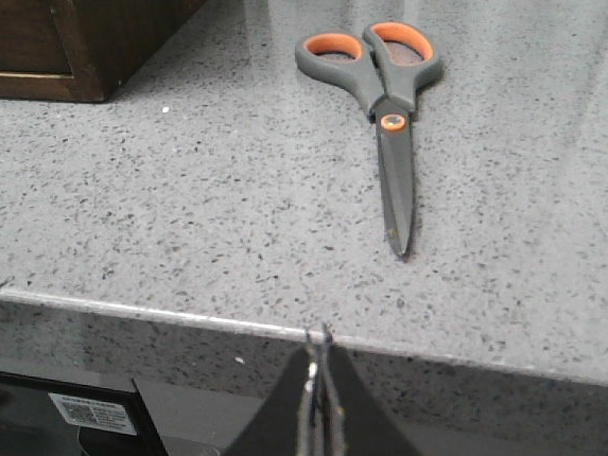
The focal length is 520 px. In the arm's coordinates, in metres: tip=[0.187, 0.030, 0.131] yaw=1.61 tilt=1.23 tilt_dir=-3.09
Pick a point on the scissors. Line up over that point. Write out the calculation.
Scissors: pixel (385, 85)
Where the gripper would land: (330, 440)
Offset right in the picture ≈ 0.035 m
Offset up in the picture ≈ 0.182 m
Picture right, in the arm's axes = (cos(yaw), sin(yaw)) = (cos(1.61), sin(1.61)) = (-0.039, 0.999)
Picture up, in the arm's axes = (-sin(yaw), cos(yaw)) = (-0.999, -0.039)
Move = offset right · picture right + offset up · picture up = 0.035 · (-0.039, 0.999) + 0.182 · (-0.999, -0.039) = (-0.183, 0.028) m
New position = tip + move = (0.187, 0.030) + (-0.183, 0.028) = (0.004, 0.058) m
Distance to move = √((-0.183)² + 0.028²) = 0.185 m
Lined up already (within 0.02 m)? 0.185 ≥ 0.02, so no
